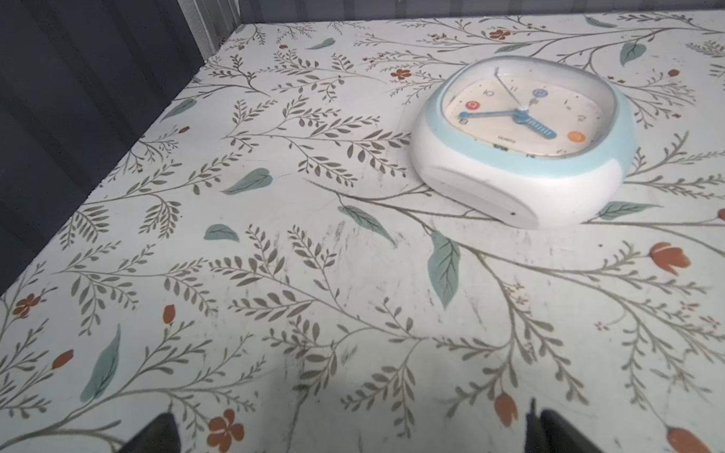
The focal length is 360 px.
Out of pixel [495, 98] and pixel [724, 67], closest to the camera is pixel [495, 98].
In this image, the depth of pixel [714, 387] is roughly 13 centimetres.
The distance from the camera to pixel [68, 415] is 15 centimetres.
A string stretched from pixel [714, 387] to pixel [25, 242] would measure 39 centimetres.
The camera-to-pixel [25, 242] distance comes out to 25 centimetres.
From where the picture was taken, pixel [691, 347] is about 14 centimetres away.
